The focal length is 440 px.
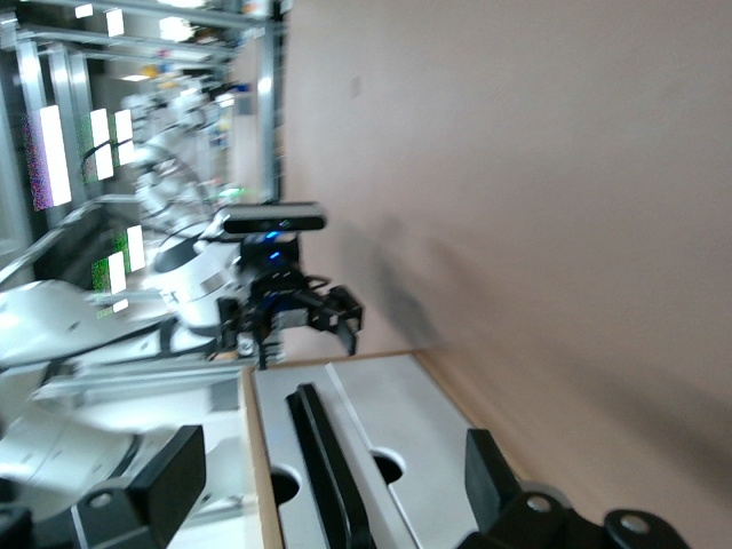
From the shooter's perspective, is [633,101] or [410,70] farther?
[410,70]

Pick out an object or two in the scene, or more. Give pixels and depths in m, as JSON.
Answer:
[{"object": "handle", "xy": [320, 453], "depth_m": 0.334}]

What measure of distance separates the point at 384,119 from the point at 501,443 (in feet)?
1.394

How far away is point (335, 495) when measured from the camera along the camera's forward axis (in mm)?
296

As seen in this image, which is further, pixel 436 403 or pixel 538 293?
pixel 436 403

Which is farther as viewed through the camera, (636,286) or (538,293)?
(538,293)

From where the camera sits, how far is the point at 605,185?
0.887ft

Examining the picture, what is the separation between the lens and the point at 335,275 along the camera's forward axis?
855 mm

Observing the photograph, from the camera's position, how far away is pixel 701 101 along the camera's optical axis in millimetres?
216

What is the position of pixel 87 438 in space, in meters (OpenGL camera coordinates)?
(-0.491, -0.283, -0.764)

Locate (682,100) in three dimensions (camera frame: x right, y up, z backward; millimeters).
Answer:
(160, 90, -224)

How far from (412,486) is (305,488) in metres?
0.078

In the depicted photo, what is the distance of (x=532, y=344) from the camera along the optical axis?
0.339 metres

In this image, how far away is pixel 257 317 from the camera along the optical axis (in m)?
0.472

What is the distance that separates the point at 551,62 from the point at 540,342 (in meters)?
0.201

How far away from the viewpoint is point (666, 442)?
0.239m

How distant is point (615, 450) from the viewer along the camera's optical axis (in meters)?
0.270

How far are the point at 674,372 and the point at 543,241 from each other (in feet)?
0.401
